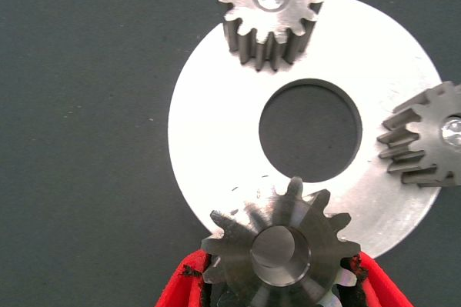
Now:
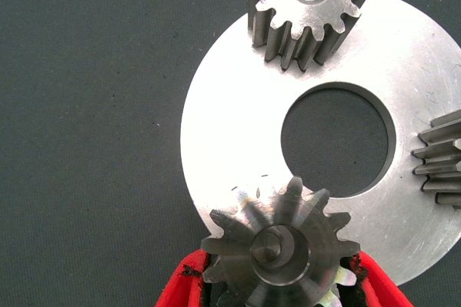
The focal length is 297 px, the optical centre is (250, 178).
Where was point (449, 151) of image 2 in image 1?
[405, 135]
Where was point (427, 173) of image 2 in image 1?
[391, 156]
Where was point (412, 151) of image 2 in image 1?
[378, 137]
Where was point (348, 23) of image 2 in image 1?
[308, 26]
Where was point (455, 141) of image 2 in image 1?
[407, 125]
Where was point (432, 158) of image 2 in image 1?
[395, 141]
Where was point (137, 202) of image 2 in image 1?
[134, 190]
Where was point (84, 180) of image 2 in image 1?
[87, 172]
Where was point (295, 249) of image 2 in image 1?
on the gripper
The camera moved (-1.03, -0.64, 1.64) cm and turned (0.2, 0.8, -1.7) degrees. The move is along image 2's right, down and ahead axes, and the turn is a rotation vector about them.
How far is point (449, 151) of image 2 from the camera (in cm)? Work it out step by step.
In image 1: (405, 135)
Lens distortion: small
Without the rotation = (405, 135) rotated by (-0.2, -0.8, 1.7) degrees = (401, 141)
Parallax in x = 401 - 449 = -48 px
Pixels from centre = 401 - 250 = 151 px
Depth = (focal length · move right - pixels from centre · move ahead) / parallax = (297 · (-1.03) - 151 · 1.64) / (-48) = (-305.91 - 247.64) / (-48) = -553.55 / (-48) = 11.5 cm
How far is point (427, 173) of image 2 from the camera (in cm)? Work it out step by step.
In image 1: (391, 156)
Lens distortion: small
Without the rotation = (391, 156) rotated by (-0.2, -0.8, 1.7) degrees = (386, 161)
Parallax in x = 386 - 427 = -41 px
Pixels from centre = 386 - 250 = 136 px
Depth = (focal length · move right - pixels from centre · move ahead) / parallax = (297 · (-1.03) - 136 · 1.64) / (-41) = (-305.91 - 223.04) / (-41) = -528.95 / (-41) = 12.9 cm
